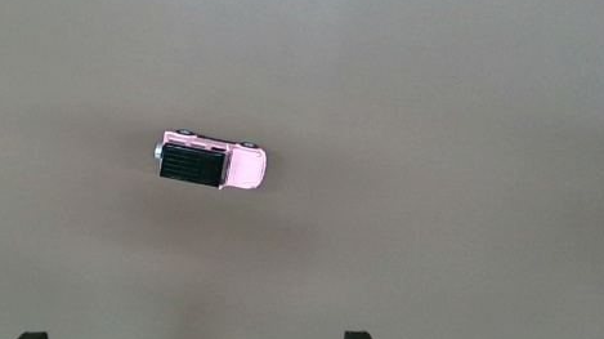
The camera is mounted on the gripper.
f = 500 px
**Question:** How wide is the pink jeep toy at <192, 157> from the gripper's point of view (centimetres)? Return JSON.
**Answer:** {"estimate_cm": 5.7}

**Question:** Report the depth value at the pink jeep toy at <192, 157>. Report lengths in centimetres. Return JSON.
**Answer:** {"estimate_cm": 57.2}

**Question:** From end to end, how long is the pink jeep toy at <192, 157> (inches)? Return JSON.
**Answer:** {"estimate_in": 5.2}

